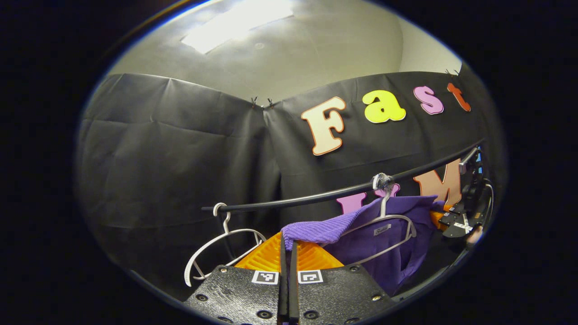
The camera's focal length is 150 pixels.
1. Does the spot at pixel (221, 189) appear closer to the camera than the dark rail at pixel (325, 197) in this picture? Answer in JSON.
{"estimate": false}
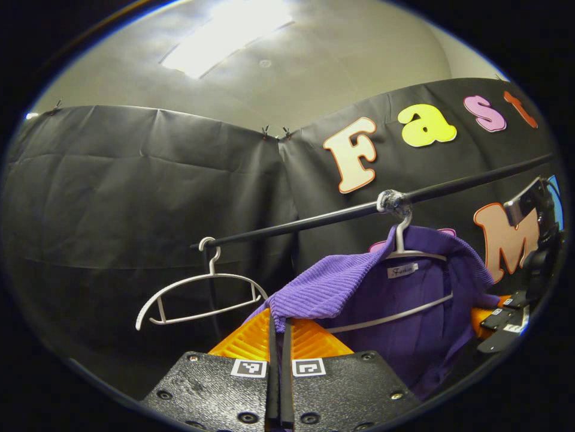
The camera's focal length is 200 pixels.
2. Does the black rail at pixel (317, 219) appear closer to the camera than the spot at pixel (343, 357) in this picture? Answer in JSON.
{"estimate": false}
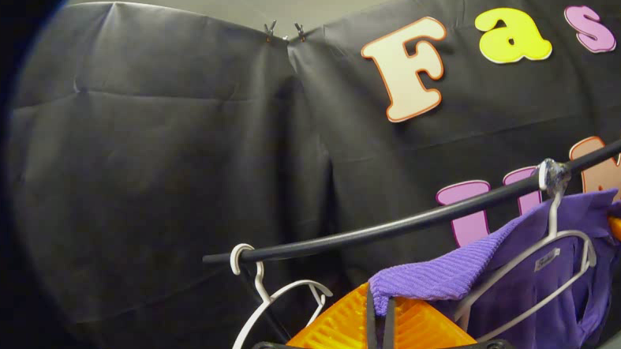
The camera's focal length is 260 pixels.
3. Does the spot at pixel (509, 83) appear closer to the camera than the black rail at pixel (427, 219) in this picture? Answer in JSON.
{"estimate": false}
